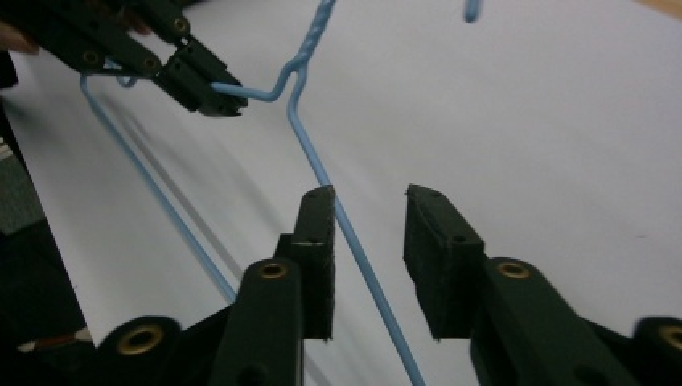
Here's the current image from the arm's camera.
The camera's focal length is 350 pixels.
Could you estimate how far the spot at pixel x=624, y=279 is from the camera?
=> Roughly 18.8 centimetres.
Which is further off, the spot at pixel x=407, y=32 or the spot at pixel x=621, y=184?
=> I think the spot at pixel x=407, y=32.
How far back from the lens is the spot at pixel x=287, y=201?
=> Depth: 22.4 centimetres.
